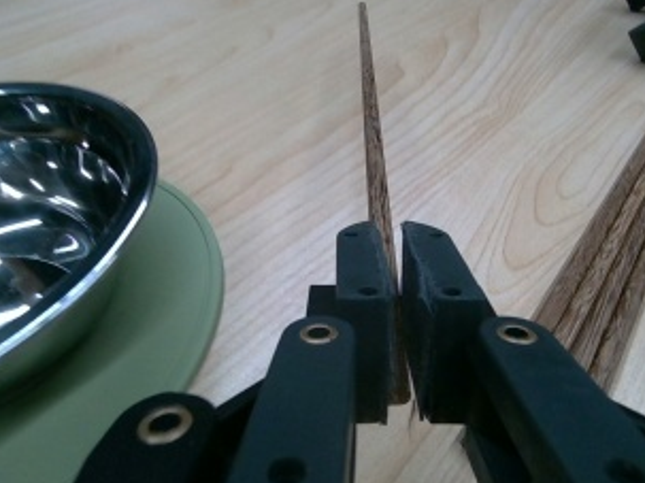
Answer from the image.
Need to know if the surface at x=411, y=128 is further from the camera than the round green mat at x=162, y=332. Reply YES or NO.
YES
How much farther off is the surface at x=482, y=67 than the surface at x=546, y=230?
0.093 meters
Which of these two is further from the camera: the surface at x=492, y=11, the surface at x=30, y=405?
the surface at x=492, y=11
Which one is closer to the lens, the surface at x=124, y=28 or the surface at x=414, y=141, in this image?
the surface at x=414, y=141
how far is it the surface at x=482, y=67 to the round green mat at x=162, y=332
0.239 meters
